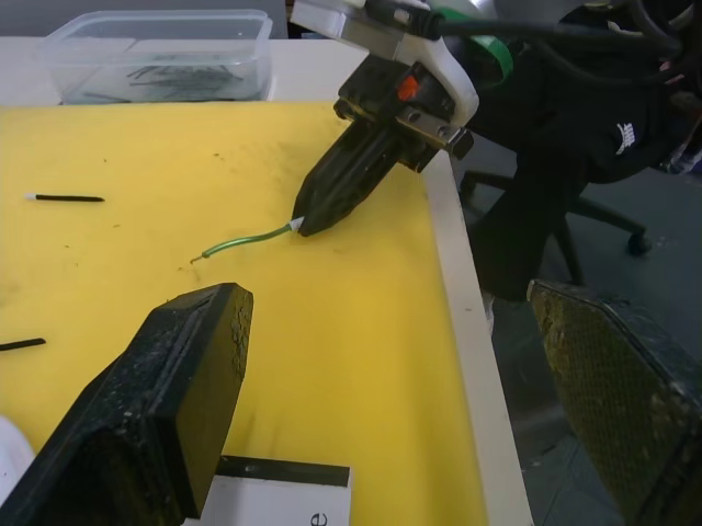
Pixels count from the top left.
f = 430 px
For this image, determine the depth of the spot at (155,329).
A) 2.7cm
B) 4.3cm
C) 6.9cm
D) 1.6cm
C

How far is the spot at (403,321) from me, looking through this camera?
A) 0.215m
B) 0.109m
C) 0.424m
A

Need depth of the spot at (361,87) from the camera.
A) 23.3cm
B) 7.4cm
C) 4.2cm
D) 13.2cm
A

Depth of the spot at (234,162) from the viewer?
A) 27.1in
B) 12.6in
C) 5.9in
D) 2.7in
B

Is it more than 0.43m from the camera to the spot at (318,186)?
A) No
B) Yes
A

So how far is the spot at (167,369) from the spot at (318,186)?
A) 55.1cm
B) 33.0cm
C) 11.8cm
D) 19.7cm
D

